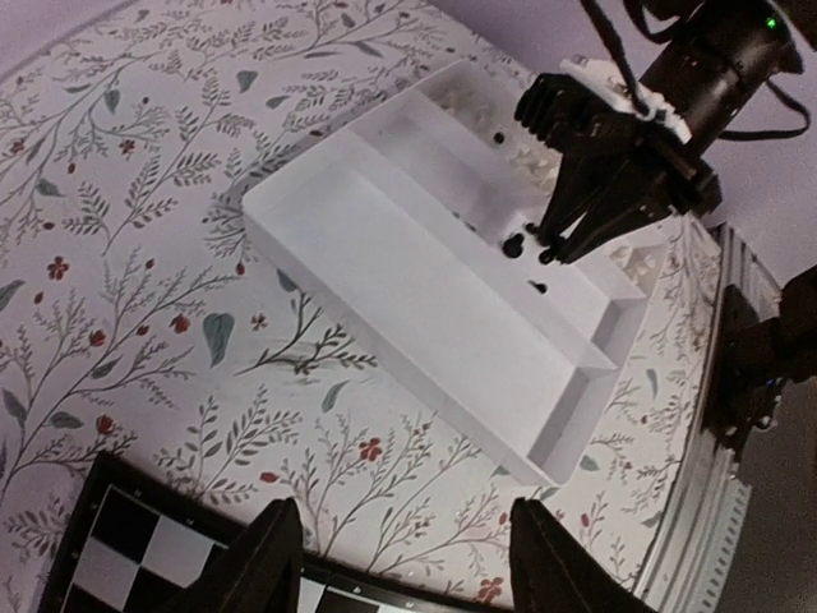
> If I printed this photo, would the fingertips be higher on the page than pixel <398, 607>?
Yes.
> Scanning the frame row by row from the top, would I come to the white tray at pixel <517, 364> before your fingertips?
Yes.
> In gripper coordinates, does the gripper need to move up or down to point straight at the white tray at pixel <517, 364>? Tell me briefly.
Move the gripper down.
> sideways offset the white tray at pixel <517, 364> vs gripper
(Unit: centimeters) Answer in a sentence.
The side-to-side move that centers the gripper on the white tray at pixel <517, 364> is 7.8 centimeters right.
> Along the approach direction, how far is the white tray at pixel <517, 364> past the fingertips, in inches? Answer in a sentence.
The white tray at pixel <517, 364> lies ahead of the gripper tips, along the gripper axis, by 7.4 inches.
